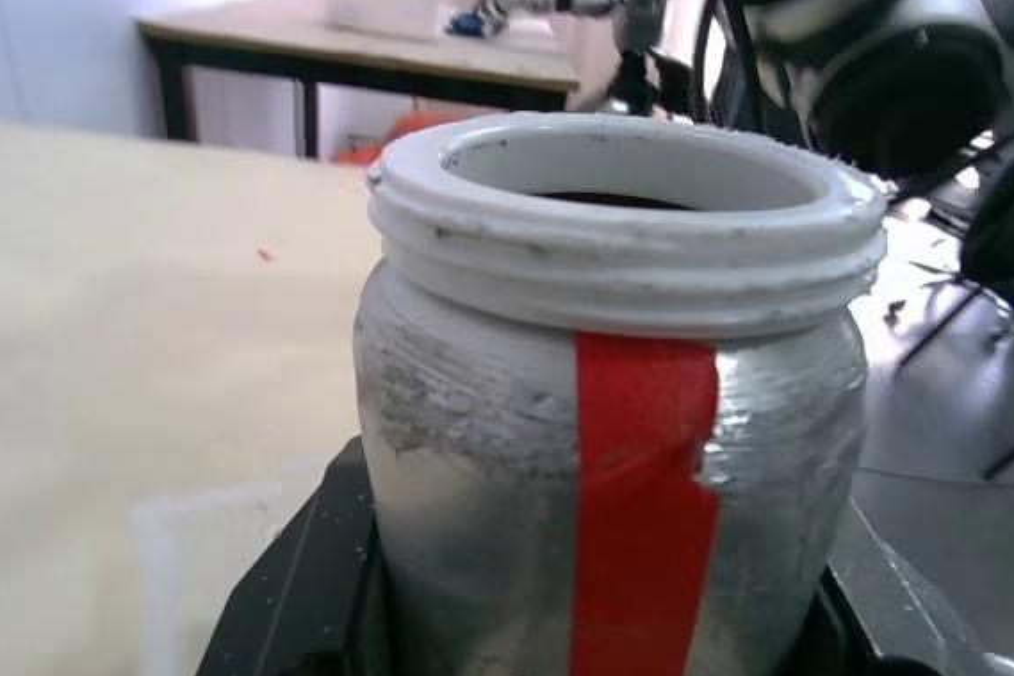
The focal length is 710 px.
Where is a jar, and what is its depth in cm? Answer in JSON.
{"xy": [617, 502], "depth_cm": 5.4}
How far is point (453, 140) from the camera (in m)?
0.066
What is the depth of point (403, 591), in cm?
6.5
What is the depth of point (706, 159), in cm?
7.0
